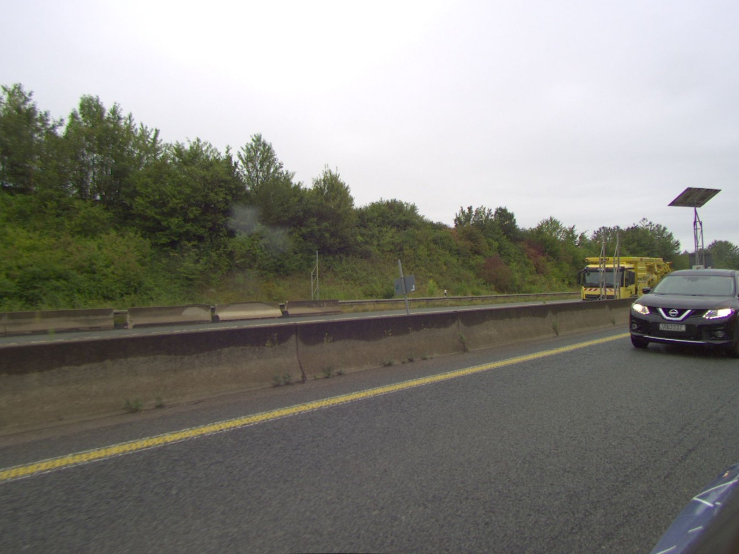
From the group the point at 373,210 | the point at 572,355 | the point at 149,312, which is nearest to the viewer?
the point at 572,355

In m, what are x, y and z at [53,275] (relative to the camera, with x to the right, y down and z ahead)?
(-16.51, -0.05, 22.95)

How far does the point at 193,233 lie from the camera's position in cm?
3407

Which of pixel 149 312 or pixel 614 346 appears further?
pixel 149 312

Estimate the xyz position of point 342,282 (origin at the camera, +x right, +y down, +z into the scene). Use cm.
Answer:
(-236, 44, 3847)

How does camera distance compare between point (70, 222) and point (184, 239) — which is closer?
point (70, 222)

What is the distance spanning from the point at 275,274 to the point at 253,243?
114 inches

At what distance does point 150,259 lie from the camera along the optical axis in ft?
94.3

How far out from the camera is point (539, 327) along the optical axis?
37.8 ft

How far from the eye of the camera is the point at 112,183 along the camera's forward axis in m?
30.7

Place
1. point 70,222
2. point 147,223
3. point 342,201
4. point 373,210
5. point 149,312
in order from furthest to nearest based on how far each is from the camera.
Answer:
point 373,210 → point 342,201 → point 147,223 → point 70,222 → point 149,312

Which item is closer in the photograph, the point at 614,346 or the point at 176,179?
the point at 614,346

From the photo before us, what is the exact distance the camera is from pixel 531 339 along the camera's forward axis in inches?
432

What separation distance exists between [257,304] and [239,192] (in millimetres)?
11030

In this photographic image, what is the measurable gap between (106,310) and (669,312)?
2072 centimetres

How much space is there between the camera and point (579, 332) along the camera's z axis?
12.5 m

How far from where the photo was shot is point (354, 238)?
43954 millimetres

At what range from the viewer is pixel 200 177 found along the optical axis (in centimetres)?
3339

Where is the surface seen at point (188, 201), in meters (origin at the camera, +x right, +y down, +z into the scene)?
(-12.66, -5.09, 31.28)

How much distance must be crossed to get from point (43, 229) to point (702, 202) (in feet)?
130

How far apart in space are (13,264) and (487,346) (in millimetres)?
23645

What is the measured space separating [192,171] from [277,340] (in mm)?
28337

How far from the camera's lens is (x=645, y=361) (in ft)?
27.2
